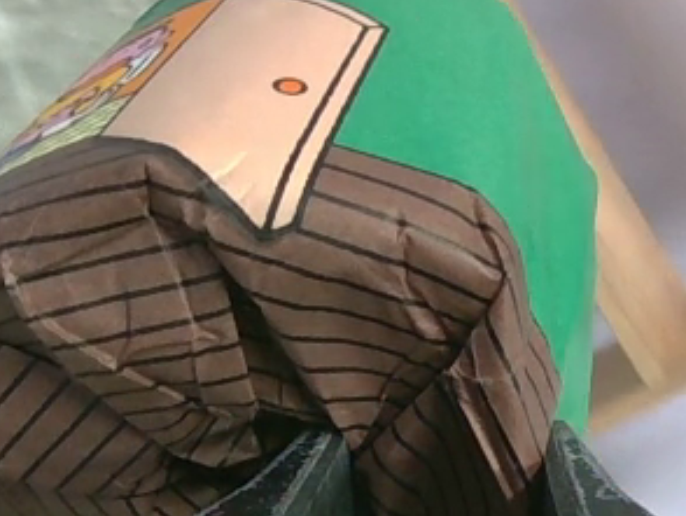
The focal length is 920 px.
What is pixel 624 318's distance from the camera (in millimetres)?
577

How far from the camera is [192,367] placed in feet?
0.386

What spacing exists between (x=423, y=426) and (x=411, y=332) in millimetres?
13

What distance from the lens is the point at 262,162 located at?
0.391ft

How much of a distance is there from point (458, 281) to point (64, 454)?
0.190ft

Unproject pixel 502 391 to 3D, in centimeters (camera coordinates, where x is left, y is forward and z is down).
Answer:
(-2.0, 11.4, 1.7)

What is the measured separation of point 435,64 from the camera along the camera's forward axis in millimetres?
145

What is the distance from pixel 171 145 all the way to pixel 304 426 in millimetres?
40

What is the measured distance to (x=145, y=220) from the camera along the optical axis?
4.59 inches

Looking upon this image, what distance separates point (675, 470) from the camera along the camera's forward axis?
0.903 m

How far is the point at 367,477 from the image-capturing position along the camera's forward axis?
124mm

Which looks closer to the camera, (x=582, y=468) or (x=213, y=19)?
(x=582, y=468)

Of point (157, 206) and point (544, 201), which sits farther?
point (544, 201)

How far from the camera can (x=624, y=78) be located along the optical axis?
842 millimetres

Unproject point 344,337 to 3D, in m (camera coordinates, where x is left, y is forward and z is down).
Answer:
(0.000, 0.115, 0.010)

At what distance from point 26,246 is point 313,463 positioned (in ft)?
0.144

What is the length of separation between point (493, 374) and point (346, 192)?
2.9 cm

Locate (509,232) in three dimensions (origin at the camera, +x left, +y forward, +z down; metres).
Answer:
(-0.023, 0.122, -0.003)

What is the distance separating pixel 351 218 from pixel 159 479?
0.046 m

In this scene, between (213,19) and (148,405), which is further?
(213,19)

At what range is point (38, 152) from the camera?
0.426ft
